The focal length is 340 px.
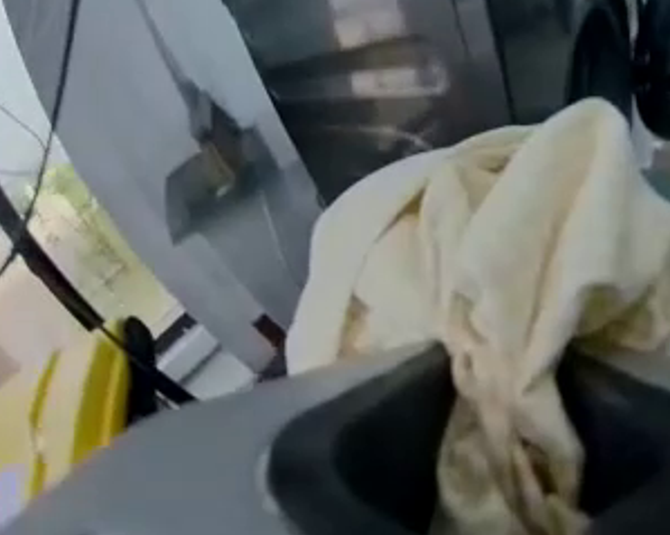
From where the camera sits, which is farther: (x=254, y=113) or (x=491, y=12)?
(x=254, y=113)

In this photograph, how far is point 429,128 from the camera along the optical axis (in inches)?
12.30

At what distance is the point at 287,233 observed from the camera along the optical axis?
0.760m

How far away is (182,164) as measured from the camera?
2.429 ft

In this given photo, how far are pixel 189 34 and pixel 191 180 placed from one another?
34.1cm

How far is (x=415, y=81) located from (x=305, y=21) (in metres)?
0.177

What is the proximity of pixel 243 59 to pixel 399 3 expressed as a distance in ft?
2.224

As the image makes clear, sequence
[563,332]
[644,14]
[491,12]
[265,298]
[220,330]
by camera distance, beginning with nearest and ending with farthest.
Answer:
[563,332], [491,12], [644,14], [265,298], [220,330]

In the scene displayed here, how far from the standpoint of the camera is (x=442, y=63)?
24.2cm

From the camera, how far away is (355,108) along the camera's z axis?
0.392m

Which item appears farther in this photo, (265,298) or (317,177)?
(265,298)

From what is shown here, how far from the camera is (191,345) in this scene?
1273 millimetres

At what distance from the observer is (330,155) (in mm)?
535

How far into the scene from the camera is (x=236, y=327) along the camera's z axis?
101.1 centimetres

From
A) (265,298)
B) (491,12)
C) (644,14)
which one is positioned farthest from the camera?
(265,298)

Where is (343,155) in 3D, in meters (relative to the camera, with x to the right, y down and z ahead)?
(0.007, -0.165, 0.502)

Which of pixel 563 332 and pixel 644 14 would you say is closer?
pixel 563 332

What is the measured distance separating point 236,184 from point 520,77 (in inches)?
22.58

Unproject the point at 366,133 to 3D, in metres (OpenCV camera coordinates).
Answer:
(0.032, -0.166, 0.410)

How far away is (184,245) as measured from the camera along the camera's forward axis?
2.810ft

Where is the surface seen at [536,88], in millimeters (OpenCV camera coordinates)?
(167, -154, 228)

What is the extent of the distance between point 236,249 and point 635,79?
0.908 metres

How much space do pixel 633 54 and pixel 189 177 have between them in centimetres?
95.6
